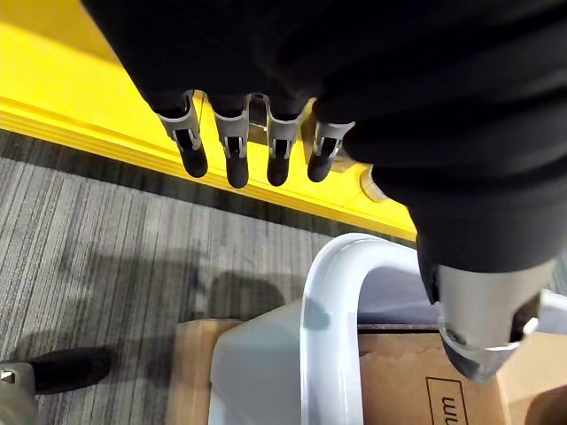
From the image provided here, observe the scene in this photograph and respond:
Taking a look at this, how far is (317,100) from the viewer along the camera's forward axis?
0.217ft

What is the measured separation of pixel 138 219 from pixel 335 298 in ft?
1.681

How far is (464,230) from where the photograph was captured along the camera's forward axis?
0.204 feet

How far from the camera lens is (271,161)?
0.180m

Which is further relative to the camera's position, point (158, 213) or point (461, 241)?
point (158, 213)

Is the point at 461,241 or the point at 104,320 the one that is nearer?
the point at 461,241

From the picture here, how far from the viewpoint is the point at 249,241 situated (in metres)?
0.642

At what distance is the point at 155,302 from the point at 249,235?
238 mm

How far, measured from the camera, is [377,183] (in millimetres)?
74

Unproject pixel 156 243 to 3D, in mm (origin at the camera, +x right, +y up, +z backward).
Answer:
(-272, -48, -545)

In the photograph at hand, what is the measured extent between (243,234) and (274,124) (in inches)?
19.99

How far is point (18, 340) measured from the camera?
0.414 m

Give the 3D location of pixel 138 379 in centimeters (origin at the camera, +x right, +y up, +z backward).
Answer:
(-26.3, -27.5, -46.5)

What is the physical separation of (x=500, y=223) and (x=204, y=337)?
480 mm

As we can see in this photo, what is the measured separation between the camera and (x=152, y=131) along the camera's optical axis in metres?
0.405

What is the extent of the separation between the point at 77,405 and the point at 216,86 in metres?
0.576

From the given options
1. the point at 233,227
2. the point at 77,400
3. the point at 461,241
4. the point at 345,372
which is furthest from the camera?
the point at 233,227

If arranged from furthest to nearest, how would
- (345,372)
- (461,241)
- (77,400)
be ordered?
(77,400), (345,372), (461,241)

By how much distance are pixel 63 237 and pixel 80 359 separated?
0.211m

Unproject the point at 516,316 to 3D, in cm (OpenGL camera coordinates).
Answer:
(6.6, -2.8, -7.9)

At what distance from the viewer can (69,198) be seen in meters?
0.502

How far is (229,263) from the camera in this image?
1.970ft

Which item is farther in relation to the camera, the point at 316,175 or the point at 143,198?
the point at 143,198
